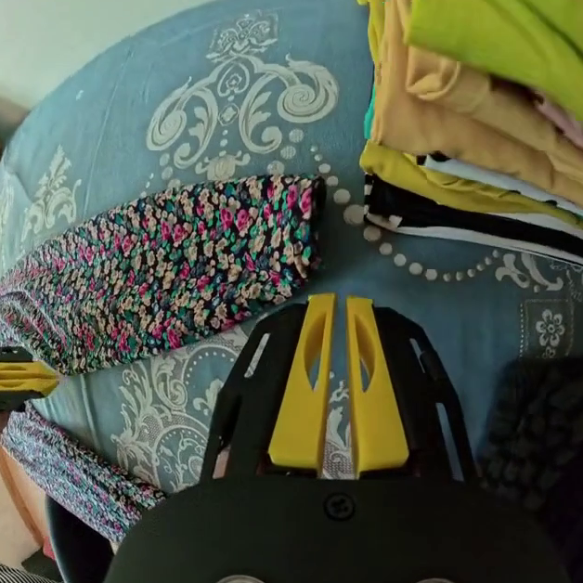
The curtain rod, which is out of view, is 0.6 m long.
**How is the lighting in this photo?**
The lighting is fairly dim and uneven, with the lower right corner in shadow.

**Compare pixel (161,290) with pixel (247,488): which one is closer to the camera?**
pixel (247,488)

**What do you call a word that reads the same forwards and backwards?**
A word that reads the same in both directions is called a palindrome.

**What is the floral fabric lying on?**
A blue patterned cloth

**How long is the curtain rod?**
The curtain rod is 0.6 m long.

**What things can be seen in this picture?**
There is a black and yellow gripper, a floral fabric, a stack of folded cloths, a dark textured fabric and a blue patterned cloth, with part of another yellow-tipped gripper at the left edge.

